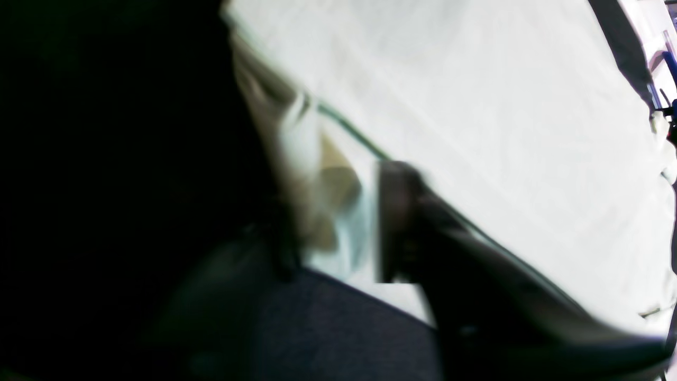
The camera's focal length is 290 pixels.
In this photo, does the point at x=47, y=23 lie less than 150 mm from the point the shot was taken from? Yes.
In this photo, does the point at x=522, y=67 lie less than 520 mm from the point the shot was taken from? Yes.
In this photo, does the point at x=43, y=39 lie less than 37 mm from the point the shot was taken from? No.
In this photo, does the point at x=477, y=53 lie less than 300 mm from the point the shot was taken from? Yes.
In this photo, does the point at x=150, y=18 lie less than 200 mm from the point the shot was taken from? Yes.
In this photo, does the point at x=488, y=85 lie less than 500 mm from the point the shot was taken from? Yes.
